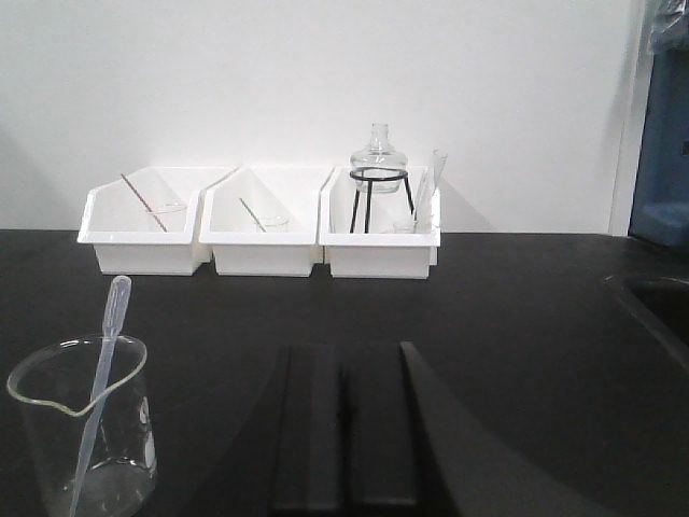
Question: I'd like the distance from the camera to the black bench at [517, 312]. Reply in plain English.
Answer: The range from the camera to the black bench at [517, 312] is 59.4 centimeters.

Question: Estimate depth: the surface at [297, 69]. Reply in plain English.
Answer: Relative to the camera, the surface at [297, 69] sits at a depth of 82.4 centimeters.

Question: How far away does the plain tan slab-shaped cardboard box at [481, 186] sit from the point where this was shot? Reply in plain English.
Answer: I can't spot any plain tan slab-shaped cardboard box.

